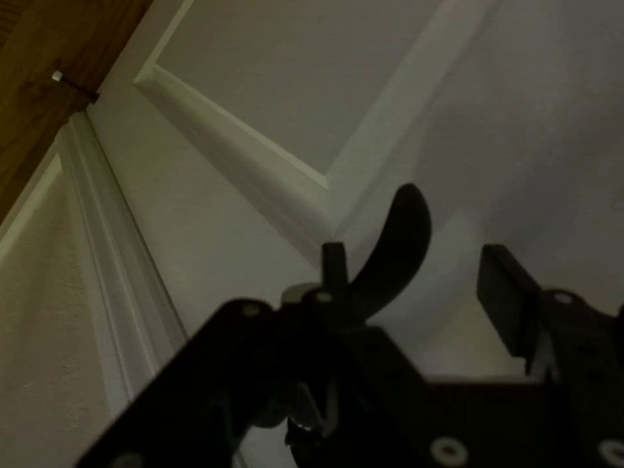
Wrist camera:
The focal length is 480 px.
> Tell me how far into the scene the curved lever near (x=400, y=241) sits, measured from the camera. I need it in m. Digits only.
0.186
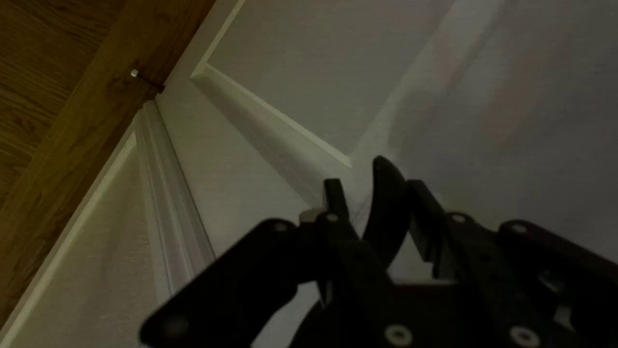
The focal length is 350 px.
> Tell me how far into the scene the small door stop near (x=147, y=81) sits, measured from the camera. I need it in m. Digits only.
0.974
